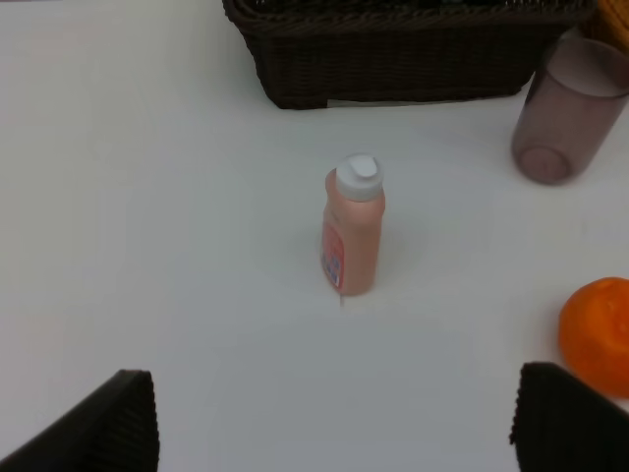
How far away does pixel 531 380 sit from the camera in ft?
0.372

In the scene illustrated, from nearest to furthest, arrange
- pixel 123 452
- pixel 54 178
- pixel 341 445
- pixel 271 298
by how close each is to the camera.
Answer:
pixel 123 452 < pixel 341 445 < pixel 271 298 < pixel 54 178

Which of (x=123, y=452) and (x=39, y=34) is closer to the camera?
(x=123, y=452)

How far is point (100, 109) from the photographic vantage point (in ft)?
1.726

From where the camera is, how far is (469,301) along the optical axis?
421 mm

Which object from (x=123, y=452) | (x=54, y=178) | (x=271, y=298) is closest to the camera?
(x=123, y=452)

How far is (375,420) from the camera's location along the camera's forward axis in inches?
14.66

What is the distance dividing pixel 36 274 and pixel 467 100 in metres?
0.380

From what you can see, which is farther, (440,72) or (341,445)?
(440,72)

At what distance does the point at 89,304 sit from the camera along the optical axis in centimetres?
41.8

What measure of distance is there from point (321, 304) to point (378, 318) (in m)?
0.041

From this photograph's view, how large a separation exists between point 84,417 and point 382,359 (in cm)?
31.7

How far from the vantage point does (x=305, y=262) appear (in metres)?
0.439

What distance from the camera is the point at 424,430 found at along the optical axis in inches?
14.55

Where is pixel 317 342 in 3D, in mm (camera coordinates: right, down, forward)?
(3, 73, 402)

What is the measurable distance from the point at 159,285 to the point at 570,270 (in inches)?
11.64

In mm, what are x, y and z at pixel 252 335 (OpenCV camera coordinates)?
(-41, 69, 405)

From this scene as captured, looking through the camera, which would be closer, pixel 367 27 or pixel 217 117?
pixel 367 27

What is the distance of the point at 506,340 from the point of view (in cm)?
40.4

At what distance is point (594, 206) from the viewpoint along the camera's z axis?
18.49 inches

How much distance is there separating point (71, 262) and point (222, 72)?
22.6cm

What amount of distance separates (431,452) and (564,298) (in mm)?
149

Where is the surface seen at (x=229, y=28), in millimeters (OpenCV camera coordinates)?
(-82, -202, 591)
